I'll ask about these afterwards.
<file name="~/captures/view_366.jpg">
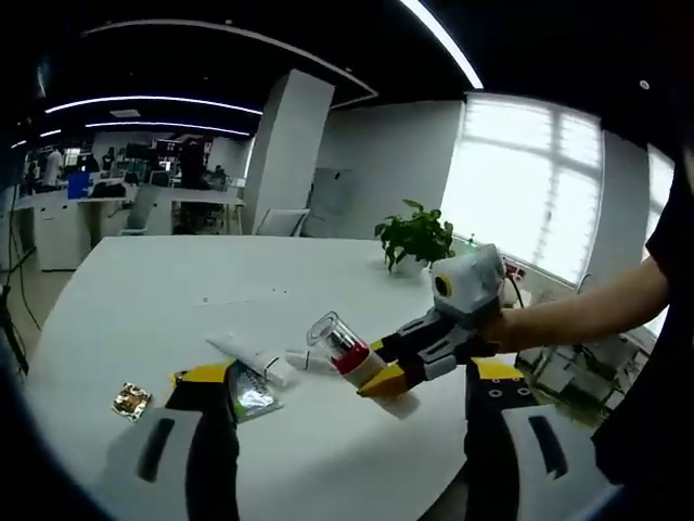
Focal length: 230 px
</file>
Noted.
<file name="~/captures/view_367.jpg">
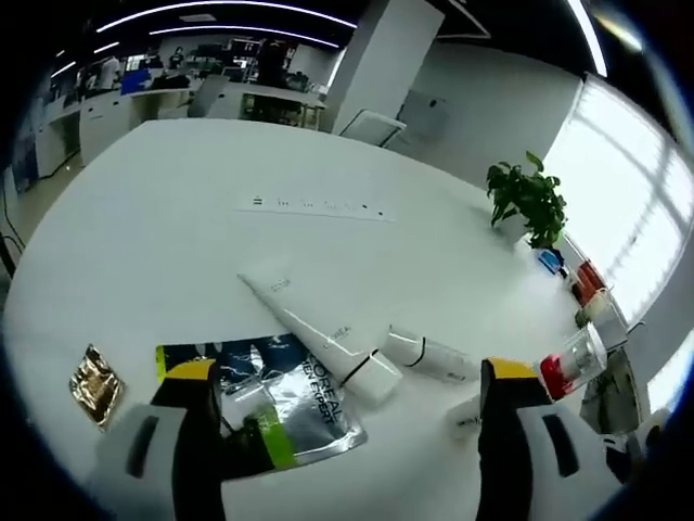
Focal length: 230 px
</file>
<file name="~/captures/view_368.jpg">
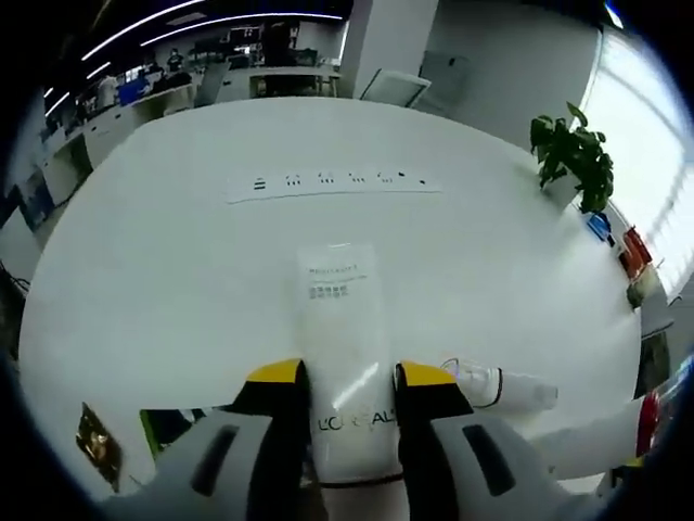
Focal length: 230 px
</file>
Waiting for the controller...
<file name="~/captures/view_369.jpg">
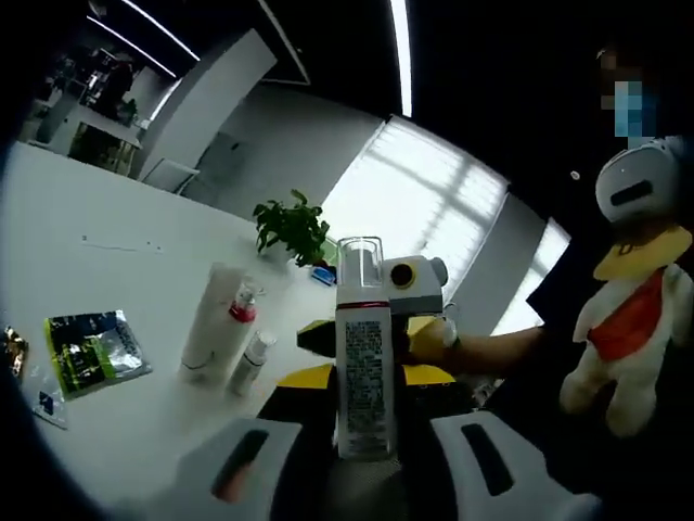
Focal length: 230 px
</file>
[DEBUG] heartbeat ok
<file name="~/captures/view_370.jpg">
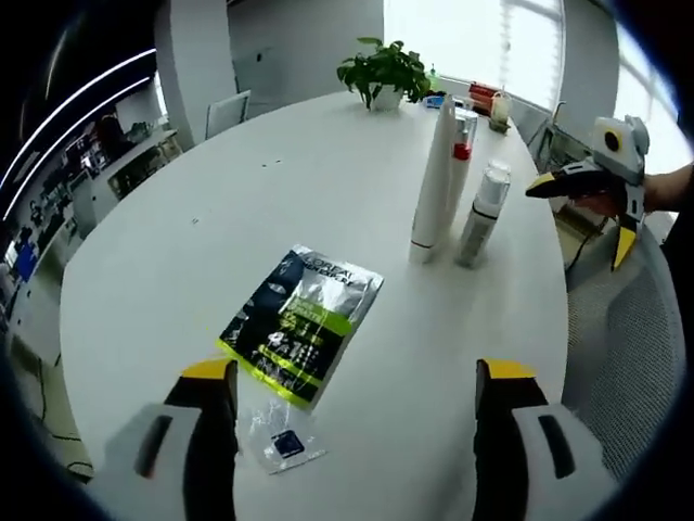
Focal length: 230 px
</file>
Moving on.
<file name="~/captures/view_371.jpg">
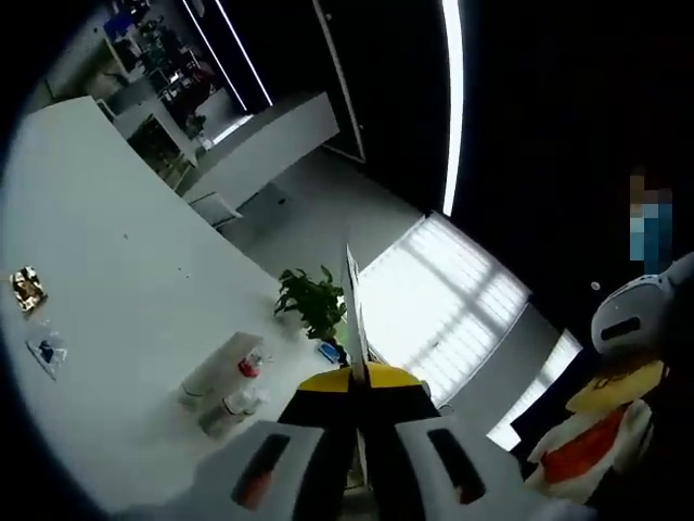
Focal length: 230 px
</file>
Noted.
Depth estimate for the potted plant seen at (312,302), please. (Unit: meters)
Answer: 1.01 m.
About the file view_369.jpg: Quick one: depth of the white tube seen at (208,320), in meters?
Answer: 0.22 m.
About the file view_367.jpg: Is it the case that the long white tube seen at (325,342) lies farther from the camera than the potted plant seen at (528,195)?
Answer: No.
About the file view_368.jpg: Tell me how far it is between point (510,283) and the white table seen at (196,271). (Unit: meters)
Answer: 0.33 m.
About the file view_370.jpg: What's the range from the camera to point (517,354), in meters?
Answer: 0.18 m.
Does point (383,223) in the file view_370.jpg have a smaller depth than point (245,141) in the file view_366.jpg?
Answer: Yes.
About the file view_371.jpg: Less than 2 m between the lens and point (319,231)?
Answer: No.
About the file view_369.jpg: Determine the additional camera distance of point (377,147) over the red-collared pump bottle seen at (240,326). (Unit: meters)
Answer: 2.29 m.
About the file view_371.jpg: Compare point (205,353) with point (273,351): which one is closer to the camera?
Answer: Point (205,353).
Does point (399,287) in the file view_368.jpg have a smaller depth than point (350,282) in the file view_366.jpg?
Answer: Yes.
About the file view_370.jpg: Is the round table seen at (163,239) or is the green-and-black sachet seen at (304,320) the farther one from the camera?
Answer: The round table.
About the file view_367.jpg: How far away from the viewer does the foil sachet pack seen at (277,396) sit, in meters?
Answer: 0.15 m.
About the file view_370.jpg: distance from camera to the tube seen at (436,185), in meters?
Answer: 0.18 m.
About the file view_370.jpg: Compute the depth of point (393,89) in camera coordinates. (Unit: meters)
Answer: 0.71 m.
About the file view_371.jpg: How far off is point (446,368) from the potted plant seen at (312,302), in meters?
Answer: 1.86 m.
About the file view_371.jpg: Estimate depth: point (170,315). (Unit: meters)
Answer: 0.36 m.
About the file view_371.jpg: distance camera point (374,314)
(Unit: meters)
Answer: 2.54 m.
